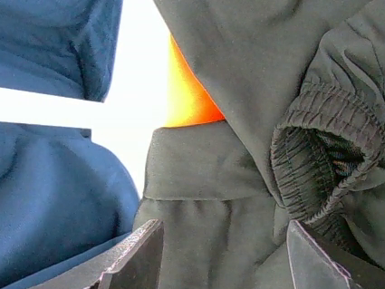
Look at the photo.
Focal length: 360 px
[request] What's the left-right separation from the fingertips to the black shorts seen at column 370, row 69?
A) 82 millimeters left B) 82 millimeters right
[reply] B)
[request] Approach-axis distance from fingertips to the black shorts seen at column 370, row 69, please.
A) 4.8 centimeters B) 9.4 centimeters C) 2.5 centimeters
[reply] B)
